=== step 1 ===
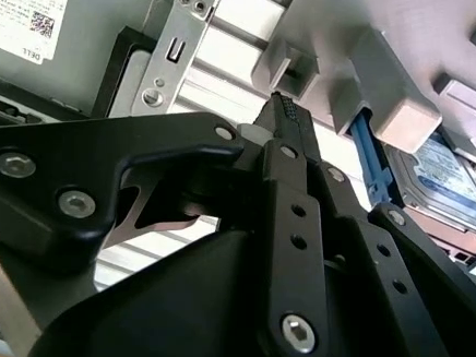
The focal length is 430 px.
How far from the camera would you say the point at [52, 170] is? 8 cm
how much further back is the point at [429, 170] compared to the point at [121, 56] 10 cm
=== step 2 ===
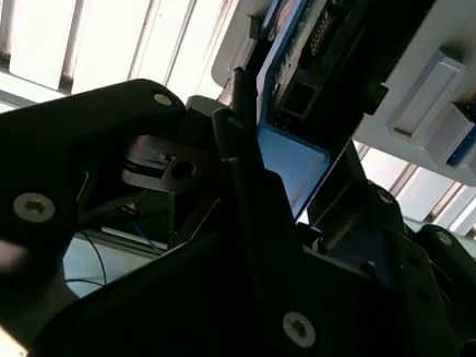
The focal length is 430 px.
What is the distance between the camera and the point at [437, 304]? 8 cm
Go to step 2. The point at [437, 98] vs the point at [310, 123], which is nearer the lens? the point at [310, 123]
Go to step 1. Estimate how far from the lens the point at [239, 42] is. 36 cm
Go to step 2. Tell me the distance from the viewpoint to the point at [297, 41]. 12 cm
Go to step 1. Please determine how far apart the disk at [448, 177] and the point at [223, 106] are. 20 cm
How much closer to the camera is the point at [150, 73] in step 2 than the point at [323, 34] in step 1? 7 cm
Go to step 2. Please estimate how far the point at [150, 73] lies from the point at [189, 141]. 17 cm
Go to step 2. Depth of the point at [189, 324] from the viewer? 7 cm
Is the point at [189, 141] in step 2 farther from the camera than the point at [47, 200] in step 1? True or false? true
